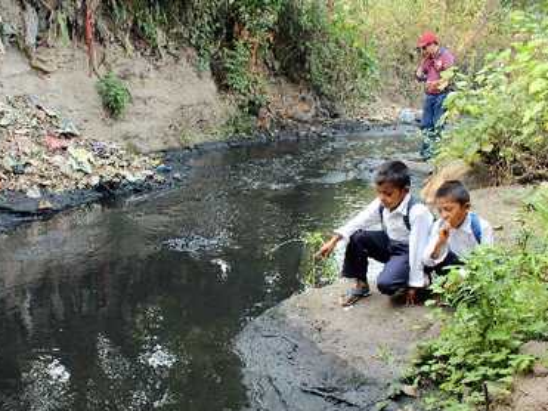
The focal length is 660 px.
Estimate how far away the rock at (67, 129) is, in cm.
1065.6
